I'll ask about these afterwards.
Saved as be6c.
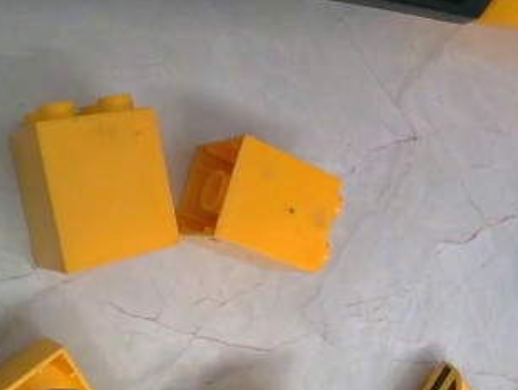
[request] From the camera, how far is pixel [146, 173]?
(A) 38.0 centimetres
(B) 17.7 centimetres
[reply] B
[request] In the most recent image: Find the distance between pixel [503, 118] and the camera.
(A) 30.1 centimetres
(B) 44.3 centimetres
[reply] A
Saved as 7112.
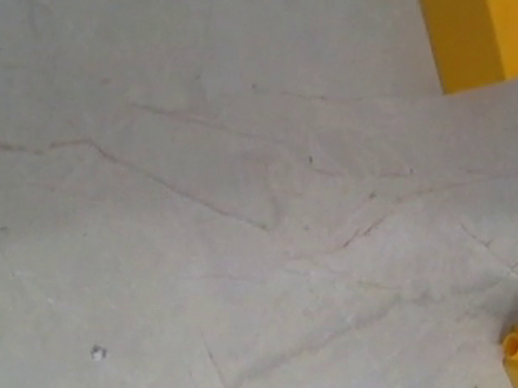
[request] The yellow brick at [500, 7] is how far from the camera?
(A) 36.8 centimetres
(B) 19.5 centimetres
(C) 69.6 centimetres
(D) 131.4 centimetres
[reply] B
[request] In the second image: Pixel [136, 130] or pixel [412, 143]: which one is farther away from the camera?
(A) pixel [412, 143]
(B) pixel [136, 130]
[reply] A
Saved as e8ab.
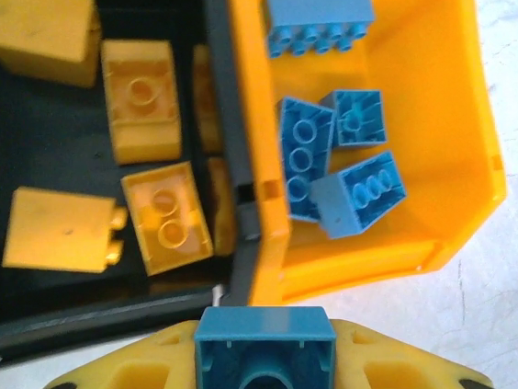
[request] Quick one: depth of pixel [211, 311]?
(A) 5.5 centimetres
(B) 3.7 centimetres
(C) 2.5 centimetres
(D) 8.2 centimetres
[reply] D
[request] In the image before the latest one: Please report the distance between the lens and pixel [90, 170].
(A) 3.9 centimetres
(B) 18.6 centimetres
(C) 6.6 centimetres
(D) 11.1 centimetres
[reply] B
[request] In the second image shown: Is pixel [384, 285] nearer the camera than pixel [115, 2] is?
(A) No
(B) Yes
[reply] A
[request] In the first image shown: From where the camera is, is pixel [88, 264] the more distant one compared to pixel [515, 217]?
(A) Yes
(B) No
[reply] B
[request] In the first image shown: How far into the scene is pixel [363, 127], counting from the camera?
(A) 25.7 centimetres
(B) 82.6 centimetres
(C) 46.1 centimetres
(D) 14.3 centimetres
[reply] A
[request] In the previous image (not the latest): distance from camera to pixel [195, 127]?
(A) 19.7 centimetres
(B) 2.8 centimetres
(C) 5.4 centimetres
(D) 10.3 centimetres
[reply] A
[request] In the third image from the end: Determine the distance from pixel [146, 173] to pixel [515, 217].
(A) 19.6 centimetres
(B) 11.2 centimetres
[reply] A
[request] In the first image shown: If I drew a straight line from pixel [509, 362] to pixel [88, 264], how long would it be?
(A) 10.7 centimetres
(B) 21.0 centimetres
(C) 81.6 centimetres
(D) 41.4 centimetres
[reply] B
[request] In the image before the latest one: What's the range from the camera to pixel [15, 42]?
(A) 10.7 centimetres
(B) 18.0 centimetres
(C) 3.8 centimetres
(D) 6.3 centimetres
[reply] B
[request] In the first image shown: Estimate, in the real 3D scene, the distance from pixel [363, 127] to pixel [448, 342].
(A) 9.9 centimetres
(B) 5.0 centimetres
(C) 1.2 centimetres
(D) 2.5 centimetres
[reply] A
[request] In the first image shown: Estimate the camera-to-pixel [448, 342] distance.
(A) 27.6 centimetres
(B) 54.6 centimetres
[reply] A
